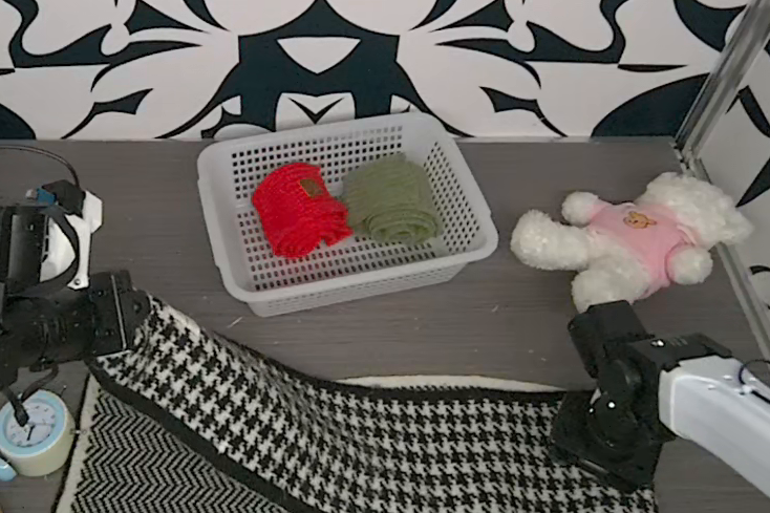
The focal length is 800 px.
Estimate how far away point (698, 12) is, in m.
1.099
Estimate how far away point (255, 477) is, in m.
0.790
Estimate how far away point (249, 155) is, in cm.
109.4
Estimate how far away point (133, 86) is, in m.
1.189
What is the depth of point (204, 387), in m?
0.769
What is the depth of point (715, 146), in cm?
123.8
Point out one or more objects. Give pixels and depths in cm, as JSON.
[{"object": "green knitted scarf", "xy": [392, 199], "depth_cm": 106.1}, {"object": "white plastic basket", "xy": [359, 265], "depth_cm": 107.7}]
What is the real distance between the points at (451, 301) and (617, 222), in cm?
23.8
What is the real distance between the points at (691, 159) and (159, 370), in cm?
95.7
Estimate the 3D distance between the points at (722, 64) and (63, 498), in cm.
105.7
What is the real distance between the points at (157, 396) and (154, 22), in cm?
56.0
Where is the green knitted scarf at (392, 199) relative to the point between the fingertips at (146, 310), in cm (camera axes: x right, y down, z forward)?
27.1, -11.1, 33.1
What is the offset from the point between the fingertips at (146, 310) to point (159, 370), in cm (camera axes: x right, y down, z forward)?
0.9, 6.0, 2.4
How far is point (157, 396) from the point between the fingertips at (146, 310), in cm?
9.2
